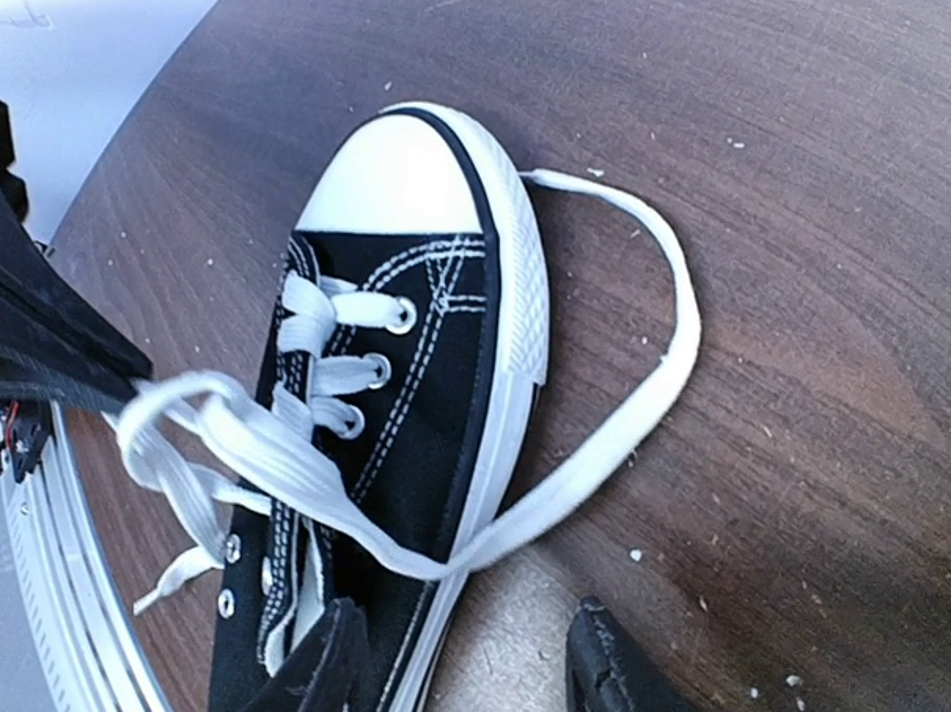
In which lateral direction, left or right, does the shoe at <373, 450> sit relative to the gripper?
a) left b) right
a)
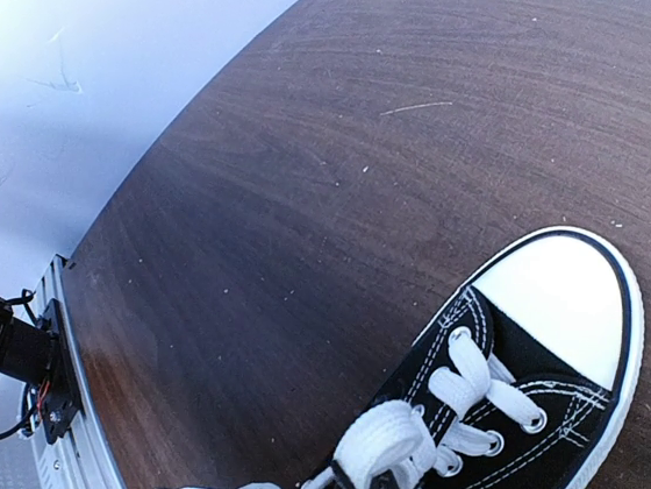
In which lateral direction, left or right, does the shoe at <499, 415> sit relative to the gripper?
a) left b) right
b)
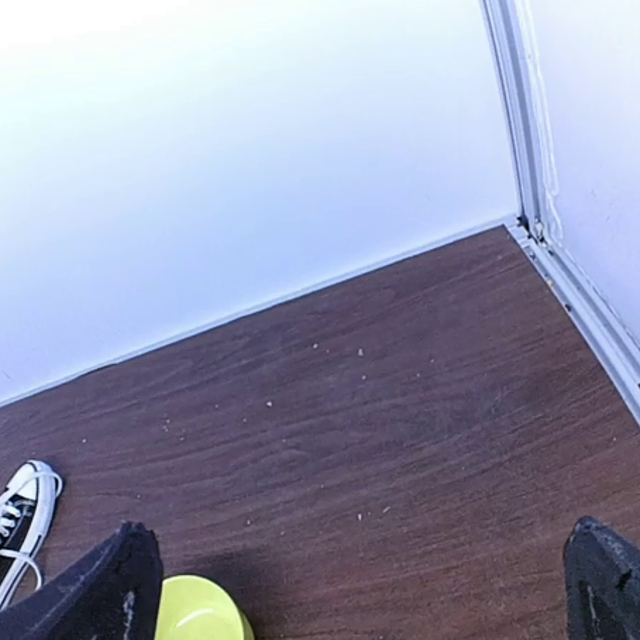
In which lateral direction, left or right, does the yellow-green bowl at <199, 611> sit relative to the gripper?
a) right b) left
b)
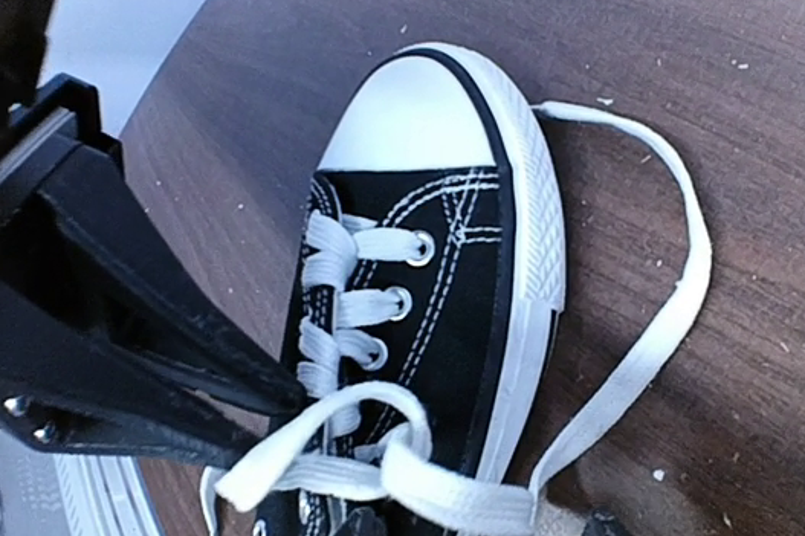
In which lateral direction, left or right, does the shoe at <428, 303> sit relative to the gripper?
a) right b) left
b)
